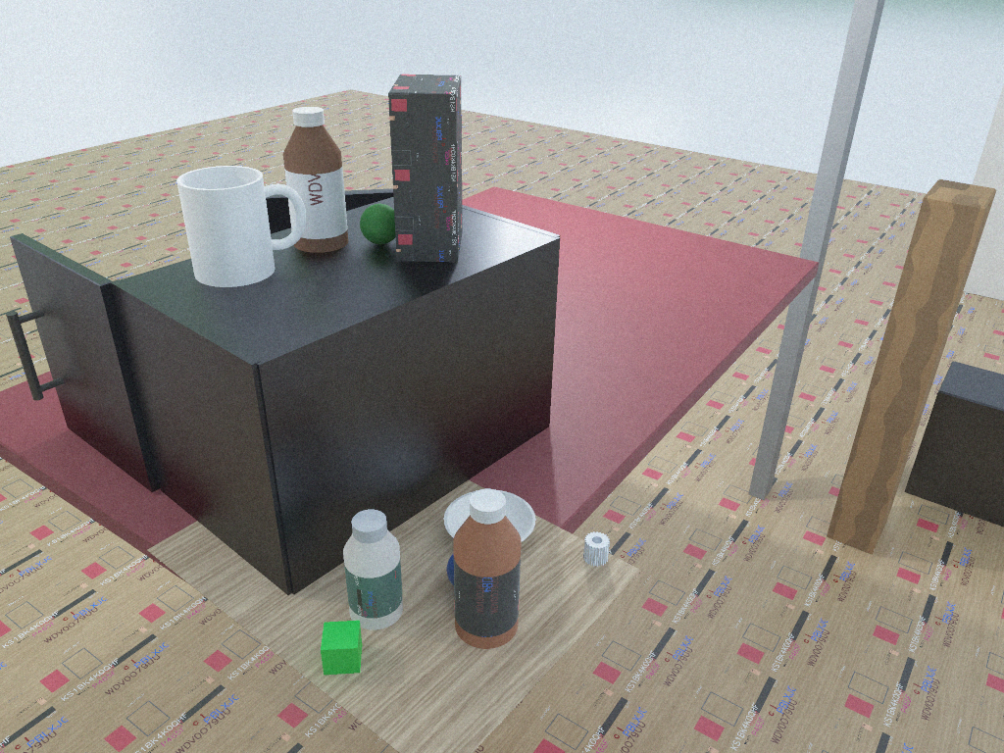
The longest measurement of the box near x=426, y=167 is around one hundred eighty-two millimetres.
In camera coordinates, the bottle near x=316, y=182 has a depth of eight hundred twenty-one millimetres.
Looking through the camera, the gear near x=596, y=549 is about eight hundred ten millimetres away.
